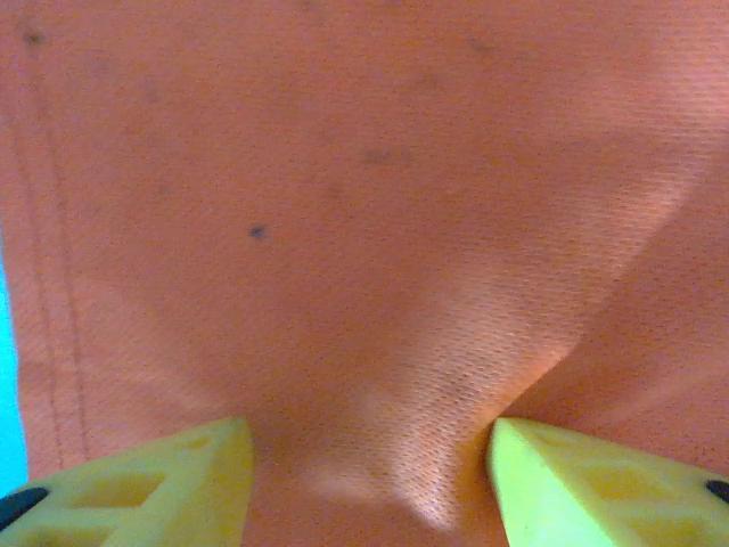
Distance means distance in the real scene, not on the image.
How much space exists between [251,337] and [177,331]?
0.054 ft

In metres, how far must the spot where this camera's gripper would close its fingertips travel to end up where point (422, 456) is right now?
0.011

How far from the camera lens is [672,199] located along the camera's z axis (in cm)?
7.5

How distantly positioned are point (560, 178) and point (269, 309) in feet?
0.196

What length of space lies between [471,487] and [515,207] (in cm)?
5.8

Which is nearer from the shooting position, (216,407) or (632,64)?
(632,64)

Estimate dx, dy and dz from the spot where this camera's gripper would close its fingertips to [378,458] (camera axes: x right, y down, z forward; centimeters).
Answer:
(0.1, 0.5, 0.2)

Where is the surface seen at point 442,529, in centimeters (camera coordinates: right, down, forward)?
(1.7, 5.5, 9.5)

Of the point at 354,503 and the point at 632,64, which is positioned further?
the point at 354,503

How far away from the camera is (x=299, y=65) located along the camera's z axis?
0.258 feet

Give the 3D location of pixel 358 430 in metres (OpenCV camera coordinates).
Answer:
(-0.001, 0.033, 0.094)

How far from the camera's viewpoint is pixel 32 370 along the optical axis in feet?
0.337

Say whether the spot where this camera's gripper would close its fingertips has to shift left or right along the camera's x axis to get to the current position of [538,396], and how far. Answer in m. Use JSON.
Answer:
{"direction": "right", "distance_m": 0.032}

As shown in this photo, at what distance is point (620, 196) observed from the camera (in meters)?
0.076

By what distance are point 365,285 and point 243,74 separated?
0.146 feet

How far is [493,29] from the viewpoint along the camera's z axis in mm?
73

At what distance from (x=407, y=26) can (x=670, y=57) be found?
4.2 cm

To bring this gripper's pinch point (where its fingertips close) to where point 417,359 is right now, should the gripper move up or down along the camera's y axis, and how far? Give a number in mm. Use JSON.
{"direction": "up", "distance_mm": 18}

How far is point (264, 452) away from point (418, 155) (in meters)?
0.071

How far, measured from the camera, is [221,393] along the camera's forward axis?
97mm

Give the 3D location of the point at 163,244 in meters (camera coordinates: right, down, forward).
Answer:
(-0.041, -0.006, 0.090)

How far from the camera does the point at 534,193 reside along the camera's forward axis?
7.8 centimetres

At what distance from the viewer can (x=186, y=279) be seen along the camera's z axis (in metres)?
0.092

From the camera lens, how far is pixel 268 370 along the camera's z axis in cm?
9.4
